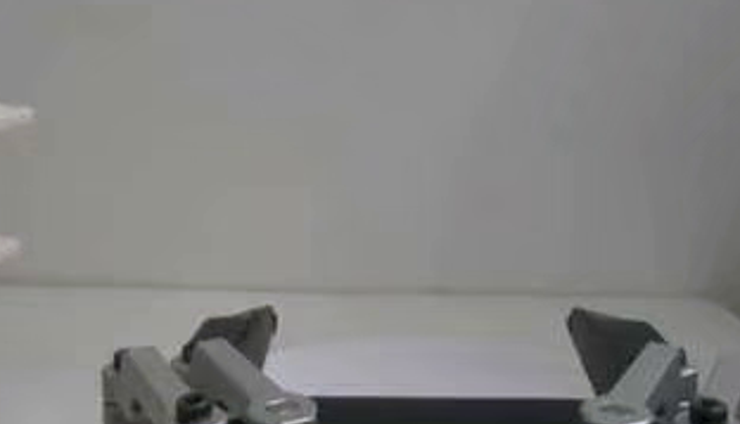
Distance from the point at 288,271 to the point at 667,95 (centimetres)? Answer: 37.3 centimetres.
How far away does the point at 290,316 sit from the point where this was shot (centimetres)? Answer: 66.3 centimetres.
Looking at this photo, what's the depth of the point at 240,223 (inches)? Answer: 27.8 inches.
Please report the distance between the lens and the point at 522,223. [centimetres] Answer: 71.3 centimetres.
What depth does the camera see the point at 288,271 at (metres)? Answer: 0.720 metres.
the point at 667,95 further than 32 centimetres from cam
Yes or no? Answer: Yes.
